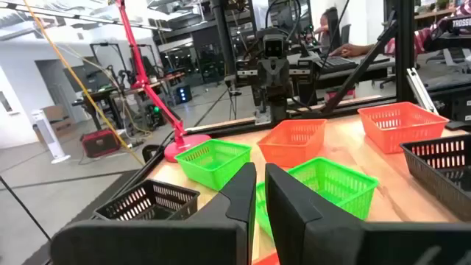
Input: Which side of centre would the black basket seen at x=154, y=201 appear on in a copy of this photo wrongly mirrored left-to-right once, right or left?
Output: Right.
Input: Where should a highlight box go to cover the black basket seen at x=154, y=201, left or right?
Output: Left.
